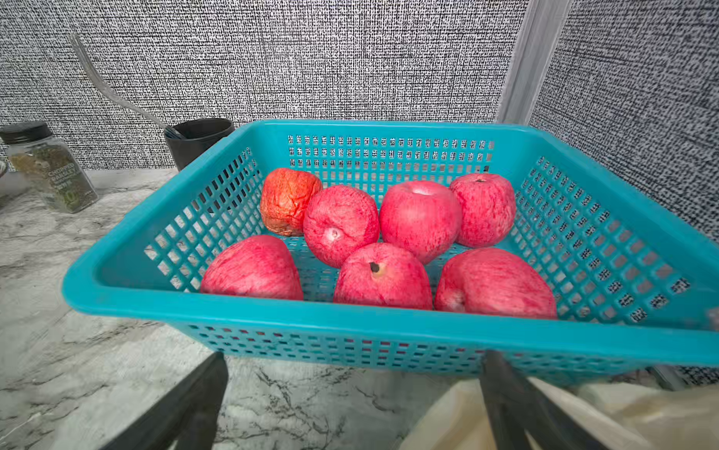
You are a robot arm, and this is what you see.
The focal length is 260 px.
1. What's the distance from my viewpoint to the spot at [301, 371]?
It's about 20 centimetres away.
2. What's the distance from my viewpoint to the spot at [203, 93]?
It's about 43 centimetres away.
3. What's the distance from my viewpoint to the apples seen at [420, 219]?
It's about 23 centimetres away.
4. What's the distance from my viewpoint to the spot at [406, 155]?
It's about 33 centimetres away.
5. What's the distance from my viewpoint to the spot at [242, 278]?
It's about 17 centimetres away.
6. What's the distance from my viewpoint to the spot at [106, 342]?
It's about 22 centimetres away.
